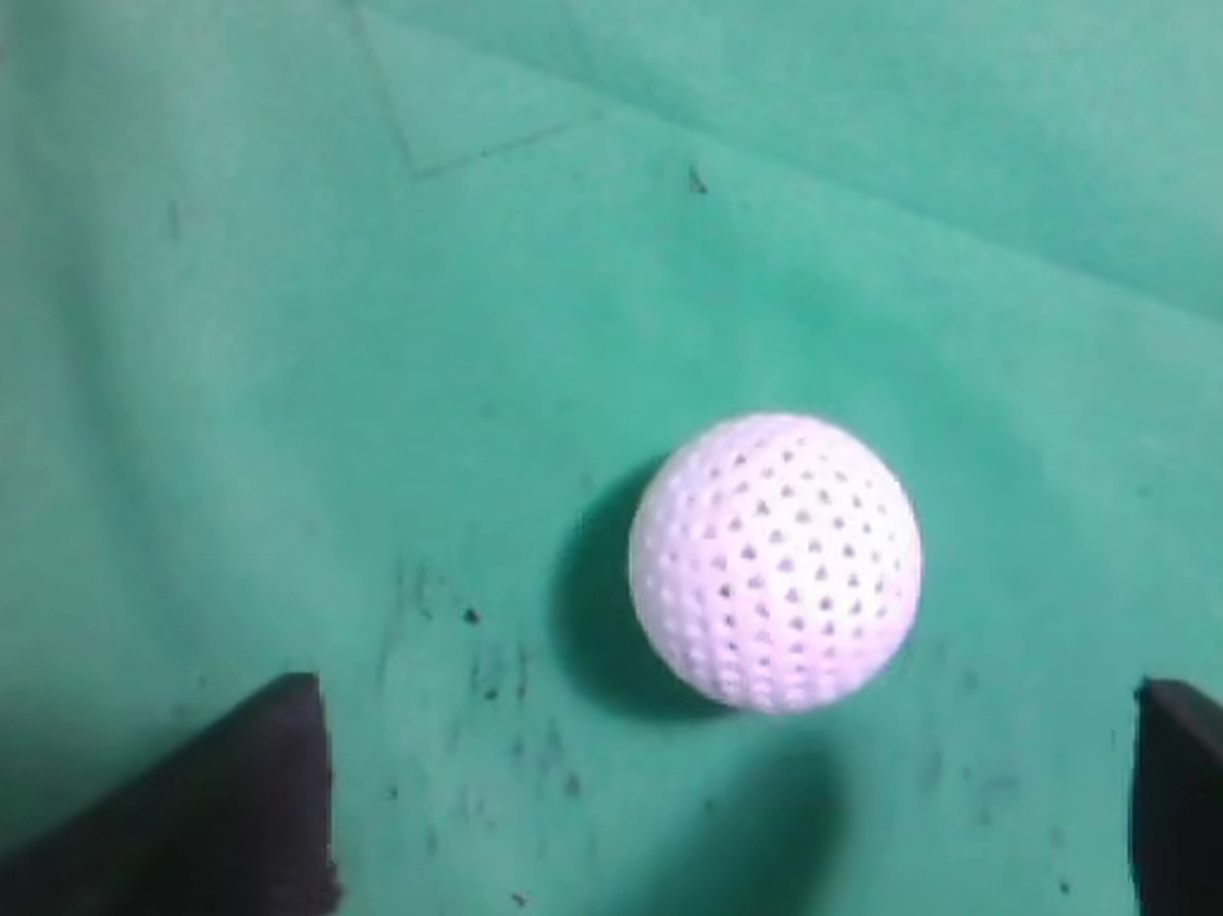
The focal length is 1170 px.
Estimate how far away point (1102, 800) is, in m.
0.18
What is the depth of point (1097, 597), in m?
0.18
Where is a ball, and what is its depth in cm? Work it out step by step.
Position in the image: (778, 547)
Edges: (775, 413), (775, 712)
Apparent span = 712 - 413 = 299 px
True span: about 3.8 cm
Depth = focal length * true span / apparent span = 1170 * 3.8 / 299 = 14.9 cm
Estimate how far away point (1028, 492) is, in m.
0.18
